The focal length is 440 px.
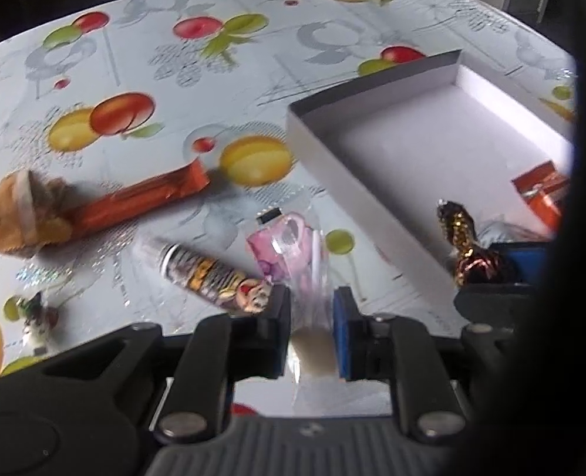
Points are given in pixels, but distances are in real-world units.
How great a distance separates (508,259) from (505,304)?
0.024 metres

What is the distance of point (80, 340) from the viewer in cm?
23.2

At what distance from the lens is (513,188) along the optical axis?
0.979 ft

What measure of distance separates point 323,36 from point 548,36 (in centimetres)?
234.8

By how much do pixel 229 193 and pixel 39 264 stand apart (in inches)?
5.66

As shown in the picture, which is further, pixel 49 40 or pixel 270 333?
pixel 49 40

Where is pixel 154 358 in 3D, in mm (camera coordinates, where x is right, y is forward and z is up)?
(-31, 94, -28)

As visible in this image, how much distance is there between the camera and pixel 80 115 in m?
0.350

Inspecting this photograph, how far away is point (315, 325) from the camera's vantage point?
0.158 metres

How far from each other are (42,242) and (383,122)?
0.268 m

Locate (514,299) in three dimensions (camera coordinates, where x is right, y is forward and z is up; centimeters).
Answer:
(8.0, 14.3, -2.4)

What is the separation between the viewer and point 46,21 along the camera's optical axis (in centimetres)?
105.0

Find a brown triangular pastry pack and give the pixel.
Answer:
(23, 218)

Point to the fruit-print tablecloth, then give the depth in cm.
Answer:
(161, 47), 41.5 cm

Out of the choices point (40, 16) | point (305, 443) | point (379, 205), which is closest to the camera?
point (305, 443)

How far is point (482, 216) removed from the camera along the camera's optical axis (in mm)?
283

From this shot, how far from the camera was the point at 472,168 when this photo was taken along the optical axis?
0.309m

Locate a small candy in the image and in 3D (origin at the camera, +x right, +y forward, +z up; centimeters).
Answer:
[34,317], at (-15.4, 22.6, -5.1)

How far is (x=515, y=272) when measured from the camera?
0.158 m

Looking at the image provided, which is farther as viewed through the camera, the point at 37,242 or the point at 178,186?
the point at 178,186
